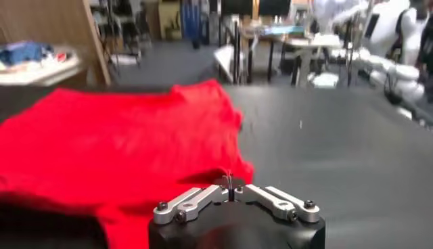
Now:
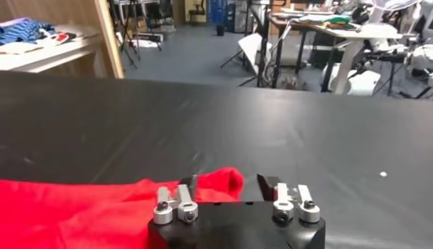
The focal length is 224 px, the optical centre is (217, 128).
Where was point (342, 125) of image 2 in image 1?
[284, 103]
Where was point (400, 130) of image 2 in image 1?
[320, 104]
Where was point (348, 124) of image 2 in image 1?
[288, 103]
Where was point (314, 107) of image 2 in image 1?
[267, 94]
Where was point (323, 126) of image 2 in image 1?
[272, 104]
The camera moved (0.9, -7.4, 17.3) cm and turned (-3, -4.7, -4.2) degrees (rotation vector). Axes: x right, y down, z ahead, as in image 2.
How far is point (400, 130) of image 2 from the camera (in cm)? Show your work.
In image 1: (320, 104)
Lens distortion: small
With the camera's turn undone = (320, 104) rotated by (3, 4.7, 4.2) degrees = (346, 99)
Parallax in x = 346 − 400 = -54 px
Pixels from centre = 346 − 217 = 129 px
Depth = (focal length × move right − pixels from centre × move ahead) ÷ parallax = (224 × 0.9 − 129 × 17.3) ÷ (-54) = (201.6 − 2231.7) ÷ (-54) = -2030.1 ÷ (-54) = 37.6 cm
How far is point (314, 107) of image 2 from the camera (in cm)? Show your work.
In image 1: (267, 94)
Lens distortion: small
With the camera's turn undone = (267, 94) rotated by (3, 4.7, 4.2) degrees = (290, 86)
Parallax in x = 290 − 314 = -24 px
Pixels from centre = 290 − 217 = 73 px
Depth = (focal length × move right − pixels from centre × move ahead) ÷ parallax = (224 × 0.9 − 73 × 17.3) ÷ (-24) = (201.6 − 1262.9) ÷ (-24) = -1061.3 ÷ (-24) = 44.2 cm
